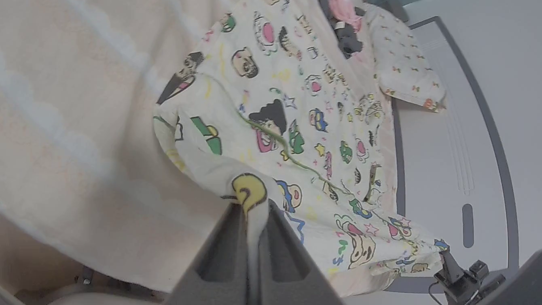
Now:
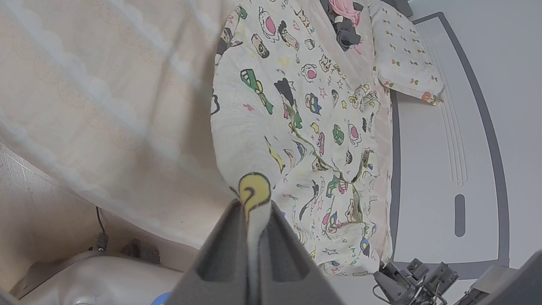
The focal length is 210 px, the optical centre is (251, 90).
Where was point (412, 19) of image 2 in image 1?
[409, 24]
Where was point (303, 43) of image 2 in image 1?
[305, 51]
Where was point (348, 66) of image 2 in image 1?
[351, 75]
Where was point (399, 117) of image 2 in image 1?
[401, 125]
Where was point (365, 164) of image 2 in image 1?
[373, 180]
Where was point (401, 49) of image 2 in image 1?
[401, 55]
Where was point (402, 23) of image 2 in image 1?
[399, 28]
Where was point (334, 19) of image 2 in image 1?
[335, 25]
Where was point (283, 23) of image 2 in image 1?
[283, 29]
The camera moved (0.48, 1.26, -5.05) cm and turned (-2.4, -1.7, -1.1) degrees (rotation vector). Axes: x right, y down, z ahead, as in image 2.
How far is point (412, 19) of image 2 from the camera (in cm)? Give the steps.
Match in image 1: (409, 24)
Lens distortion: too large to triangulate
Depth ≈ 120.7 cm
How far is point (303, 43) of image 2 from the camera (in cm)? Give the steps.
Match in image 1: (305, 51)
Lens distortion: small
With the camera's turn undone = (305, 51) rotated by (2.4, 1.7, 1.1) degrees = (313, 43)
Parallax in x = 313 − 303 = 10 px
Pixels from centre = 313 − 251 = 62 px
Depth = (focal length × move right − pixels from centre × move ahead) ÷ parallax = (210 × 0.48 − 62 × (-5.05)) ÷ 10 = (100.8 − (-313.1)) ÷ 10 = 413.9 ÷ 10 = 41.4 cm
